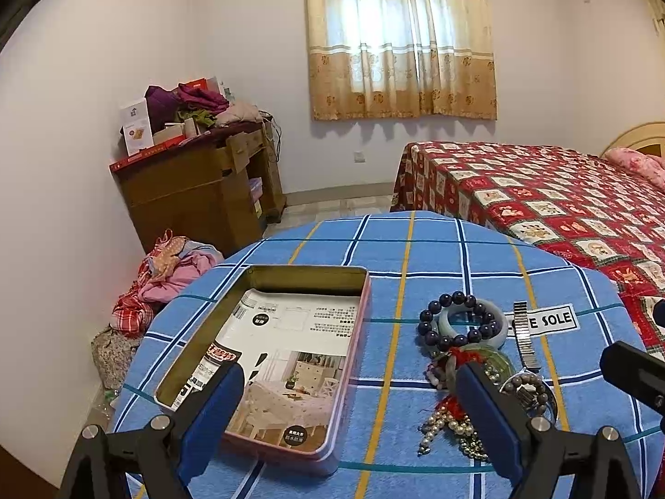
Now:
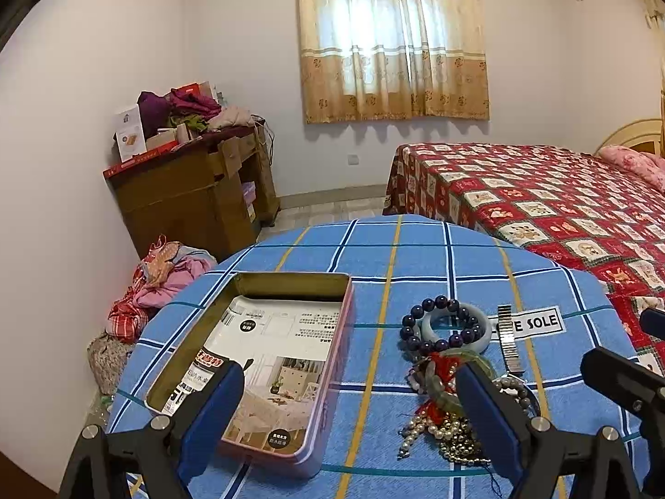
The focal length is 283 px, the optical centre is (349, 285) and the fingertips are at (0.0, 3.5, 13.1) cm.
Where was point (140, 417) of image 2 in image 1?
[143, 415]
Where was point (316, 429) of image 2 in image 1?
[337, 425]
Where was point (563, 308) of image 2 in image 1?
[576, 306]
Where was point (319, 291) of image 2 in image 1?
[334, 284]
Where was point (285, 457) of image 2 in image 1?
[303, 454]
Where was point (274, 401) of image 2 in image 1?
[289, 396]
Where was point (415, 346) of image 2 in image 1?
[434, 342]
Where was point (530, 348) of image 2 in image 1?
[545, 345]
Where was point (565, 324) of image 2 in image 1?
[579, 321]
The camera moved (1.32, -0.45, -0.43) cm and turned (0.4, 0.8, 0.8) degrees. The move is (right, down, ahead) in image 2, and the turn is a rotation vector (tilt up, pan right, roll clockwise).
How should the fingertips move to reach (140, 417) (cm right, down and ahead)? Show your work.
Same point in image 1: (143, 415)
Lens distortion: too large to triangulate
Estimated depth ≈ 19.8 cm
Right of the camera ≈ -20.7 cm
Down from the camera ≈ 13.0 cm
From the fingertips = (right, down, depth) − fingertips = (-20.7, 13.0, 19.8) − (0.0, 3.5, 13.1) = (-20.7, 9.5, 6.7) cm
If I closed now, would that point be between the fingertips? no
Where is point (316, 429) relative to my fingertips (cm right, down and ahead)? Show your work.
Same point in image 1: (337, 425)
Lens distortion: too large to triangulate
Estimated depth ≈ 16.9 cm
Right of the camera ≈ -2.2 cm
Down from the camera ≈ 9.5 cm
From the fingertips = (right, down, depth) − fingertips = (-2.2, 9.5, 16.9) − (0.0, 3.5, 13.1) = (-2.2, 6.0, 3.8) cm
If I closed now, would that point be between the fingertips? no
